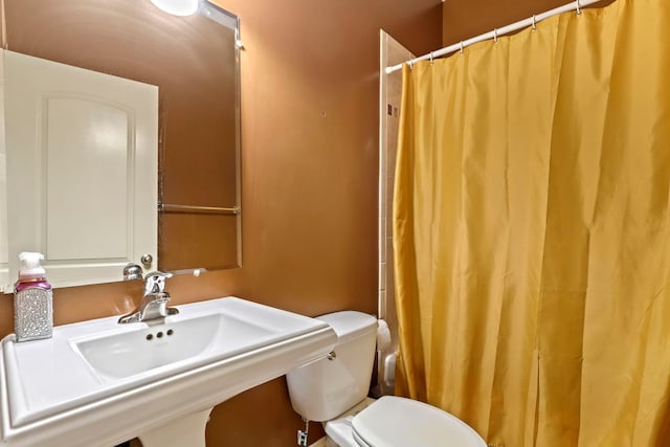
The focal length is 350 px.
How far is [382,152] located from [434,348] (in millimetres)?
961

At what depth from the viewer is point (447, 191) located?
153cm

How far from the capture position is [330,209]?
150cm

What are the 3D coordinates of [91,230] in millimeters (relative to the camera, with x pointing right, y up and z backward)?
(-628, -19, -893)

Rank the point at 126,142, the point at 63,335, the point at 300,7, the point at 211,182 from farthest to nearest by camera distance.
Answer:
the point at 300,7, the point at 211,182, the point at 126,142, the point at 63,335

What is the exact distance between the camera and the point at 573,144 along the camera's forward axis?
1230 mm

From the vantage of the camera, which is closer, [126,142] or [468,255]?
[126,142]

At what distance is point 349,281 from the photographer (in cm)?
160

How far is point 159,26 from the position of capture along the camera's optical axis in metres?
1.01

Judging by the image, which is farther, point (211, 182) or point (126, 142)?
point (211, 182)

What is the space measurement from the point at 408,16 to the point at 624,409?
6.58ft

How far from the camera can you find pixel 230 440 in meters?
1.15

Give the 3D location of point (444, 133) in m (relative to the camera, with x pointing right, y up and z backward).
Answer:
(0.48, 0.40, -1.52)

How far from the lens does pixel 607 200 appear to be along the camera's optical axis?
46.5 inches

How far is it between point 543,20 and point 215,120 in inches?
49.9

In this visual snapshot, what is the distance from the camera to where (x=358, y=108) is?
162cm

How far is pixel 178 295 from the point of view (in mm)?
1039

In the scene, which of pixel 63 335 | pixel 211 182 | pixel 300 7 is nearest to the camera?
pixel 63 335

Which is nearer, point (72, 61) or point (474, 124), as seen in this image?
point (72, 61)

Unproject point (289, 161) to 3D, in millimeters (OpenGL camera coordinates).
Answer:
(-175, 237, -1329)

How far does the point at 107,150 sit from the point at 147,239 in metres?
0.26

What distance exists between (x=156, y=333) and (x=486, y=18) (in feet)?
7.72

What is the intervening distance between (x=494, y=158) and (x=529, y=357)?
0.79m
